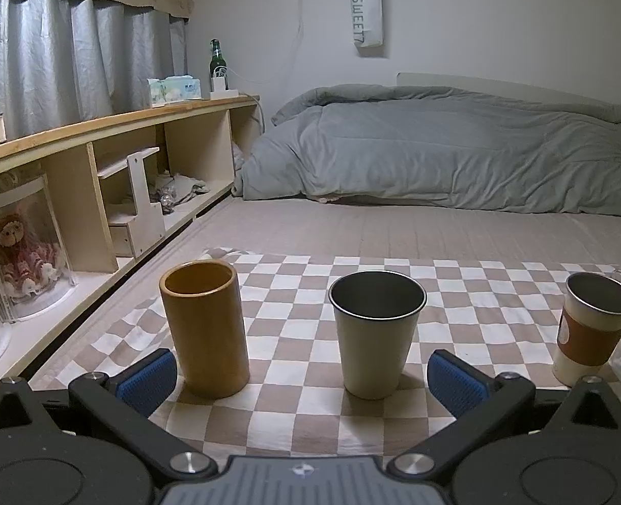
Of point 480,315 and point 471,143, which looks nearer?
point 480,315

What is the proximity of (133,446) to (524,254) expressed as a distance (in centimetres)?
89.8

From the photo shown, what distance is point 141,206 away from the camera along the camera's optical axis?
0.72 meters

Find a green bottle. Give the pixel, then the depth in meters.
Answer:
(218,60), 1.362 meters

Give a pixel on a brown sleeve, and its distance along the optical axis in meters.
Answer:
[590, 334], 0.281 meters

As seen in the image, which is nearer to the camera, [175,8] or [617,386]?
[617,386]

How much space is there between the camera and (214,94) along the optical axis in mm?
1249

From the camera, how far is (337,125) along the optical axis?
1.18m

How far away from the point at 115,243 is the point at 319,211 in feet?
1.88

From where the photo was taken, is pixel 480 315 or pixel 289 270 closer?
pixel 480 315

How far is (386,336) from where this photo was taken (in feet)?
0.97

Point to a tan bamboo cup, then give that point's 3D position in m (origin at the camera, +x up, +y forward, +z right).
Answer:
(205, 330), at (-0.067, 0.312, -0.090)

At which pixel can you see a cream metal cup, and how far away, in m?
(377,334), 0.293 m

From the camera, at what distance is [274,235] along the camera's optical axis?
0.89 m

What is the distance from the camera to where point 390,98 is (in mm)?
1304

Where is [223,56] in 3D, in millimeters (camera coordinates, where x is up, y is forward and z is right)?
(823, 1409, -358)

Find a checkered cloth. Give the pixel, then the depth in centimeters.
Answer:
(283, 422), 31.7 centimeters

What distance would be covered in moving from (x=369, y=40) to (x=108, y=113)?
0.94 metres

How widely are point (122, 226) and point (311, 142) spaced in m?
0.65

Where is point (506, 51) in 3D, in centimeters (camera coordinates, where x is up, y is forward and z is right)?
(81.2, 122.1, 78.7)

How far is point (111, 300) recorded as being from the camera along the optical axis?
0.60 m

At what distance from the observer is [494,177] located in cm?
106.5
